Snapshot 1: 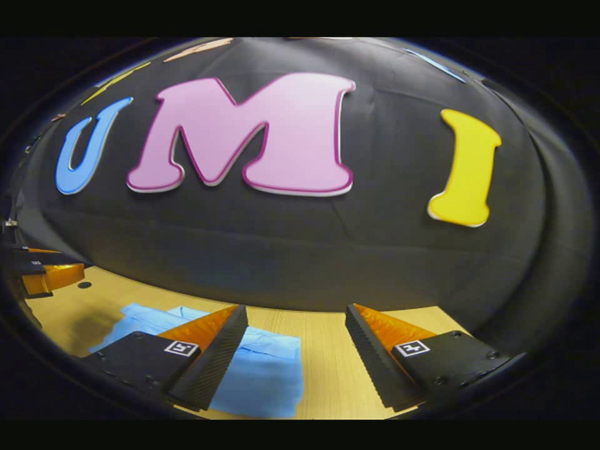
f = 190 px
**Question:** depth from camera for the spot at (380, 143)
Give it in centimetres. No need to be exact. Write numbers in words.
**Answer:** twenty-four centimetres

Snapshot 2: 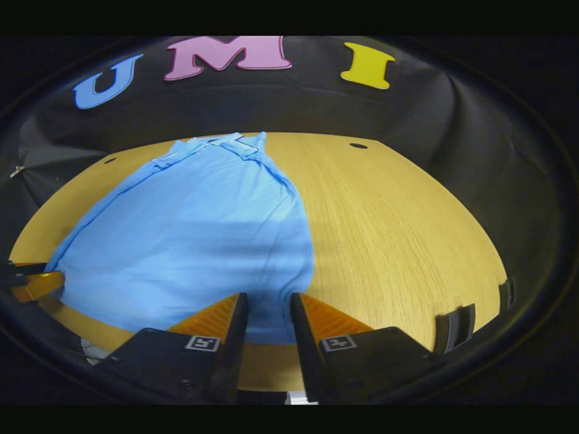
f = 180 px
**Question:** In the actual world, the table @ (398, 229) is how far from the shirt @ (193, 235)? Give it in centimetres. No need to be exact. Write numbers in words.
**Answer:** twenty-eight centimetres

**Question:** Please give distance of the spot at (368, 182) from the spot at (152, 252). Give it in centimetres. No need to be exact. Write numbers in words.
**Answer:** thirty-eight centimetres

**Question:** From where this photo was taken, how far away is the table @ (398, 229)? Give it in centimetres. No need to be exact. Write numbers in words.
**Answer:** twenty-three centimetres

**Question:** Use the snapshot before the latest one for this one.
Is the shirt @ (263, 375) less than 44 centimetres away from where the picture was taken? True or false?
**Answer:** true

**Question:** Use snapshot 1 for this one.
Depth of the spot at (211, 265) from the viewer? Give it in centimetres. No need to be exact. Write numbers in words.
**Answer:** thirty-three centimetres

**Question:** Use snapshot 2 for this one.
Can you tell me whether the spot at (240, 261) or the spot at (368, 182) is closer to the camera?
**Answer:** the spot at (240, 261)

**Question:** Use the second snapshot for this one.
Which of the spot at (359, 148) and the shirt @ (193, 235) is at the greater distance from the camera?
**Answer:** the spot at (359, 148)

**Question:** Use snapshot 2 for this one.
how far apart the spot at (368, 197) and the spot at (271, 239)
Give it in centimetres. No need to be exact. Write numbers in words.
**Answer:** nineteen centimetres

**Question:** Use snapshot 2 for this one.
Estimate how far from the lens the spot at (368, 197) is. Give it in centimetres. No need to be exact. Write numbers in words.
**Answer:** twenty-eight centimetres

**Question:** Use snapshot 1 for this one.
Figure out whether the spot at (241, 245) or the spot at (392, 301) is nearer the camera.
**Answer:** the spot at (241, 245)

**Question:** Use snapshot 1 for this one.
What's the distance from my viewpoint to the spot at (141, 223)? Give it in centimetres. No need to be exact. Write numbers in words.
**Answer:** twenty-eight centimetres

